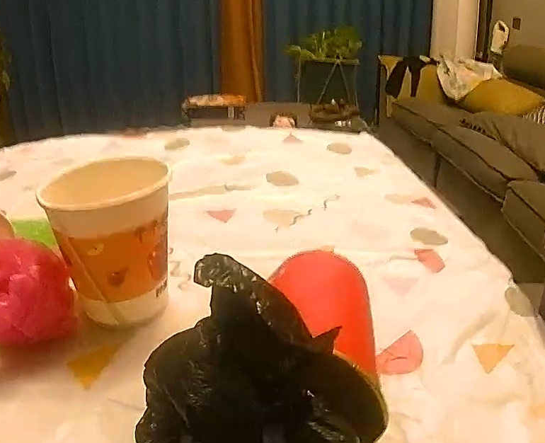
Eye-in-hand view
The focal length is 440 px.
From the look of it, the spot at pixel (148, 83) is 121.3 in from the camera.
Checking the spot at pixel (192, 85) against the spot at pixel (245, 252), the one with less depth is the spot at pixel (245, 252).
The z-distance from the camera to the spot at pixel (363, 239) is 13.2 in.
From the lens, the spot at pixel (249, 94) is about 127.1 in away.
Seen from the camera, of the spot at pixel (216, 403) and the spot at pixel (351, 146) the further one is the spot at pixel (351, 146).
